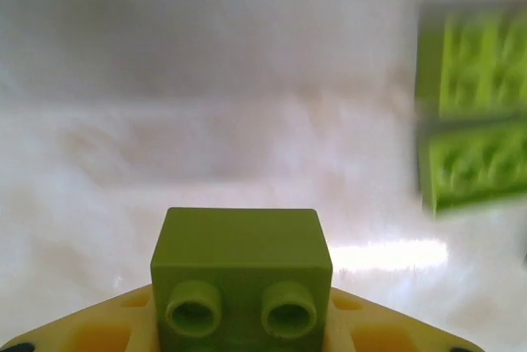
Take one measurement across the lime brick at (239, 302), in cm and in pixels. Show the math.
True span ~ 3.1 cm
Edge pixels: (155, 302), (327, 302)
Span in pixels = 327 - 155 = 172 px
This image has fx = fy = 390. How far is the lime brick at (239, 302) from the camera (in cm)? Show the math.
Distance from the camera = focal length * true span / span in pixels = 390 * 3.1 / 172 = 7.0 cm
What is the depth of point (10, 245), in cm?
16.9
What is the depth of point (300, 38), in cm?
15.1
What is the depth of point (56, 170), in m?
0.16
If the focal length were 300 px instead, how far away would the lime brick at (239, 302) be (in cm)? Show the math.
Distance from the camera = focal length * true span / span in pixels = 300 * 3.1 / 172 = 5.4 cm
